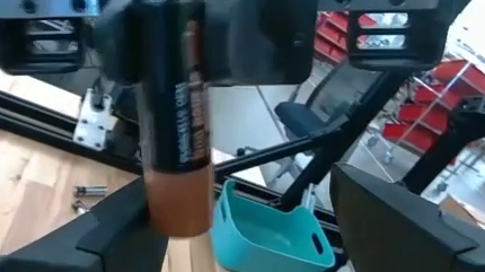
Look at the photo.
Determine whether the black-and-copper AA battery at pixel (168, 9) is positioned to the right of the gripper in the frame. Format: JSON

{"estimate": false}

